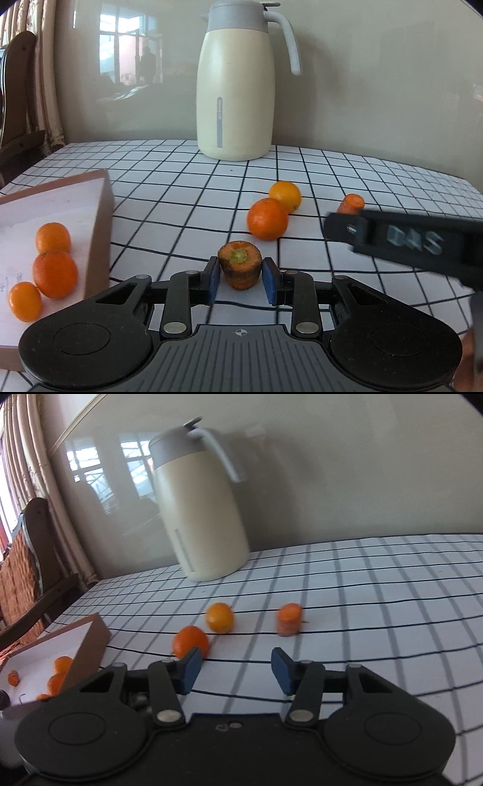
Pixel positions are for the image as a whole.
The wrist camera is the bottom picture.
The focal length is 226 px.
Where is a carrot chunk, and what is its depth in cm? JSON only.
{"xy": [289, 619], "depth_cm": 21.1}
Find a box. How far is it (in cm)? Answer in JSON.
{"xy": [88, 644], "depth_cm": 25.6}
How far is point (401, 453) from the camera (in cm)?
26.4
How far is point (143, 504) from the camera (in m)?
0.505
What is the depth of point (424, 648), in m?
0.145
